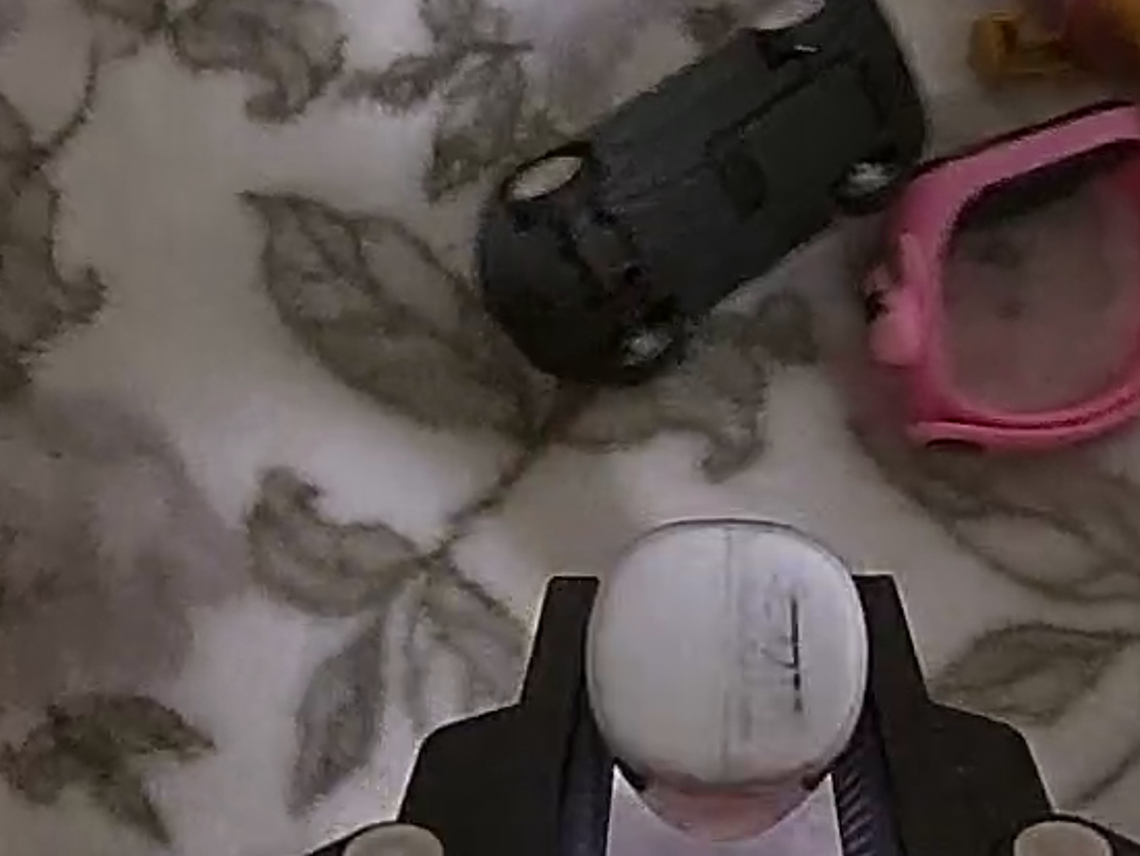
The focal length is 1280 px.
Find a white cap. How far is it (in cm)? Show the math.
Location: (728, 658)
Opposite edges: (587, 674), (865, 674)
Apparent span = 865 - 587 = 278 px
Real span ≈ 2.2 cm
Distance from the camera = focal length · real span / apparent span = 1280 · 2.2 / 278 = 10.1 cm
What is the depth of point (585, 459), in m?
0.196
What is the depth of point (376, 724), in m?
0.179
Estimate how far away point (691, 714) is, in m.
0.095
